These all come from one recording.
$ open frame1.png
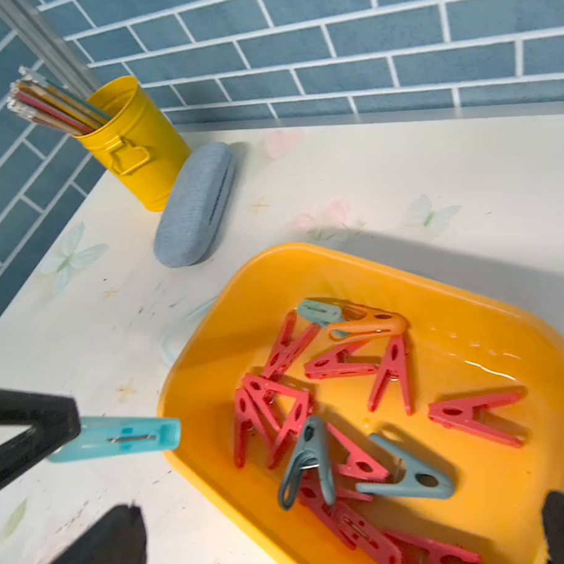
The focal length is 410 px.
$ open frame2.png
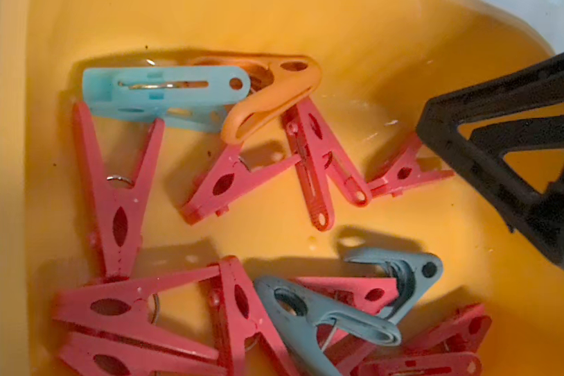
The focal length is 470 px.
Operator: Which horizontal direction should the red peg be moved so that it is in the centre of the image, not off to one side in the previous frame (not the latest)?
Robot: left
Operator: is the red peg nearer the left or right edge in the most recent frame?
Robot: left
